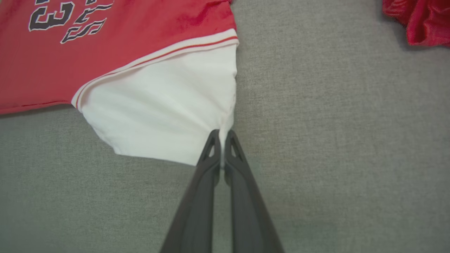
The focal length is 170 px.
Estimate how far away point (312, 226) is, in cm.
13.7
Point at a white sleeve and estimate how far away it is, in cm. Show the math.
Pixel: (158, 109)
Opposite edges: (98, 136), (236, 95)
Span in the image = sqrt((236 - 98)^2 + (136 - 95)^2) = 144 px
Physical span: about 13.3 cm
Depth = focal length * physical span / span in the image = 170 * 13.3 / 144 = 15.7 cm
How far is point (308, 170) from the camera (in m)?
0.141
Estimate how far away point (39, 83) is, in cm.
18.8
